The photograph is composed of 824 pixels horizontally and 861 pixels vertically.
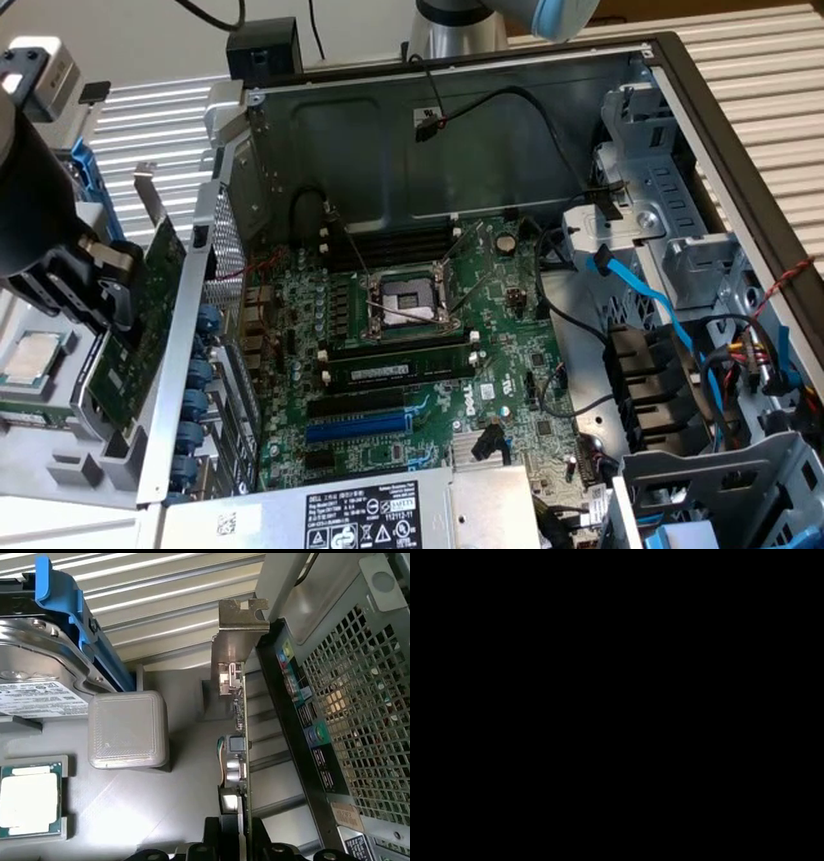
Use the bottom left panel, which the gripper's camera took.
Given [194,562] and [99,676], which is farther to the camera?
[194,562]

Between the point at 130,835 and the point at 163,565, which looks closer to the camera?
the point at 130,835

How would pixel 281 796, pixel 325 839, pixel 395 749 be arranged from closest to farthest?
pixel 395 749
pixel 325 839
pixel 281 796

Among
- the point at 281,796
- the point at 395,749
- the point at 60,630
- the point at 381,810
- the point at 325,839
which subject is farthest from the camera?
the point at 281,796

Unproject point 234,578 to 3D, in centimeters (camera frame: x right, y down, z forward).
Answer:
(3.0, -12.9, 29.2)

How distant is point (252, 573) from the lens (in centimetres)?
29.4

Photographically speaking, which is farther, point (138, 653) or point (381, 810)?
point (138, 653)

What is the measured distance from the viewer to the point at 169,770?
236 mm

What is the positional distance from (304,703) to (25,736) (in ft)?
0.75

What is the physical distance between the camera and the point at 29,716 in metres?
0.22

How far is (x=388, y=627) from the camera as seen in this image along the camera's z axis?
121 mm

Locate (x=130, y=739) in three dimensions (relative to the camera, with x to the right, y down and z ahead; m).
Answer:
(-0.027, 0.012, 0.105)

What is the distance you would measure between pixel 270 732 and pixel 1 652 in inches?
7.90

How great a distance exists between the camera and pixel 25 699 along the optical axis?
0.18 metres

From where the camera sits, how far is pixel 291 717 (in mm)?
238

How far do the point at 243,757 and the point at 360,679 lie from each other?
7.6 centimetres

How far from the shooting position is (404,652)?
11.6 cm

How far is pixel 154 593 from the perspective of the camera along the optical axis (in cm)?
28.7

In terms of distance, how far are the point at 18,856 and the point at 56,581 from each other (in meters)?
0.21

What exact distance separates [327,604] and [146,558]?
0.21m

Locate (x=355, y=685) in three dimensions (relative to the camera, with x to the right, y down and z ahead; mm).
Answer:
(82, -11, 155)

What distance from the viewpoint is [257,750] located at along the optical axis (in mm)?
250

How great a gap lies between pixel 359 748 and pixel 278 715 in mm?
86
